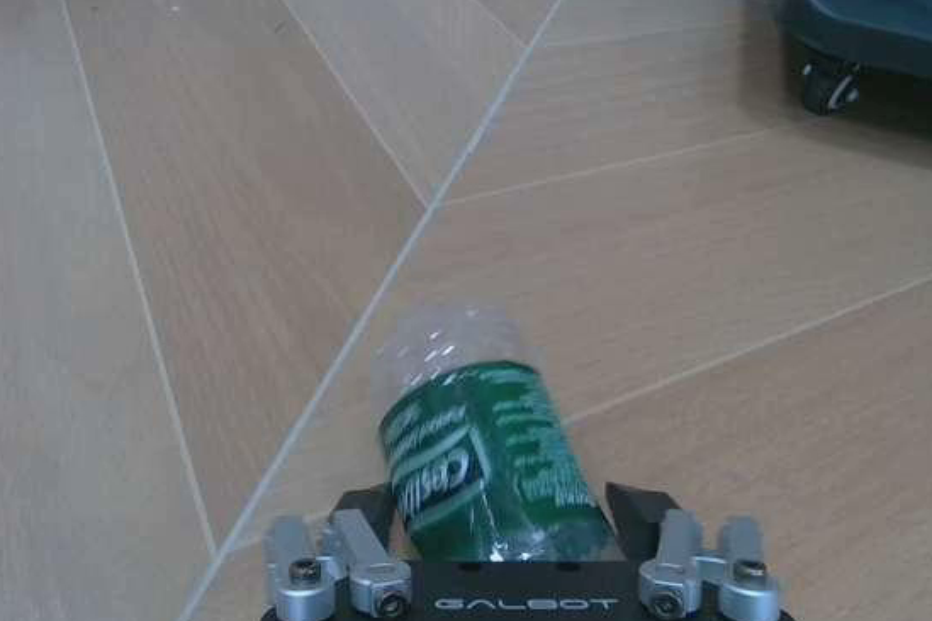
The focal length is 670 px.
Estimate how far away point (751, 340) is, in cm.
30.2
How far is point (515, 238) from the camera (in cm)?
33.1
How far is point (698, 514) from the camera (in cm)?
24.2
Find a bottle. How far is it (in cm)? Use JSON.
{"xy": [488, 486], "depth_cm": 18.5}
